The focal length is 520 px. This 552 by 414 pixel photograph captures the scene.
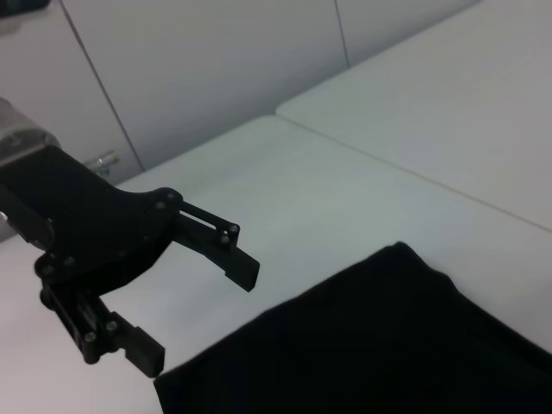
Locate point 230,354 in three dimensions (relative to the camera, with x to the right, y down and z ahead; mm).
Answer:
(-39, 113, 406)

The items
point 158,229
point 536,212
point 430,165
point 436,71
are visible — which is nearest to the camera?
point 158,229

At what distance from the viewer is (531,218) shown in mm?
448

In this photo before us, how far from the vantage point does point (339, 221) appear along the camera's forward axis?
0.521 metres

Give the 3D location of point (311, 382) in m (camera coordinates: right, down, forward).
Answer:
(0.021, 0.121, 0.365)

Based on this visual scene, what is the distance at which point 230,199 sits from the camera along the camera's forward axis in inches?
24.30

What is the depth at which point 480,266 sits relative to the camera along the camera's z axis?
41.7 centimetres

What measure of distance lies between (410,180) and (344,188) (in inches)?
2.78

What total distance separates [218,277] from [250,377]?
134mm

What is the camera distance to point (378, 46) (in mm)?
917

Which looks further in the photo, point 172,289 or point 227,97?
point 227,97

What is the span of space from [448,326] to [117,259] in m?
0.234

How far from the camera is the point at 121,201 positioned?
0.973 ft

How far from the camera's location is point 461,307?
1.261ft

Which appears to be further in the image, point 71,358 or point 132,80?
point 132,80

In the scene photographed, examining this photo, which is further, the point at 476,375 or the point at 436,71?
the point at 436,71

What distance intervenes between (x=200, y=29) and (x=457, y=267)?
0.537 metres

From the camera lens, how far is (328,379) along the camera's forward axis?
36.3 centimetres

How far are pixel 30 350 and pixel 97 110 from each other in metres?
0.388

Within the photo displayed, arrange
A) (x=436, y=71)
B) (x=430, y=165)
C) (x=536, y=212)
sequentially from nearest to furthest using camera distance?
(x=536, y=212) → (x=430, y=165) → (x=436, y=71)

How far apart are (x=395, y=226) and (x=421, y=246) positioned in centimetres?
3.9

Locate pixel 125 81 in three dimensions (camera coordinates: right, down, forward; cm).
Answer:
(-22.5, -18.4, 76.1)

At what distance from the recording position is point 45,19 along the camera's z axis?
2.249 feet
